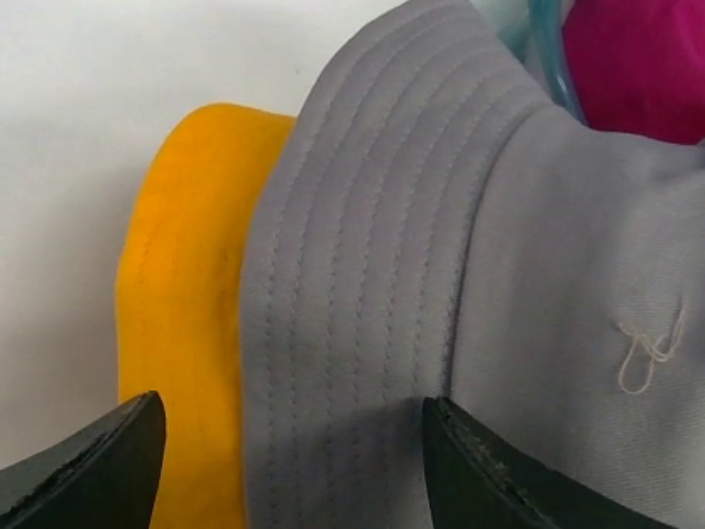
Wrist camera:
The camera depth at the magenta cap seen at (694, 27) is 15.1 inches.
The left-right offset of the magenta cap seen at (694, 27) with respect to the end effector is 8.7 inches right.
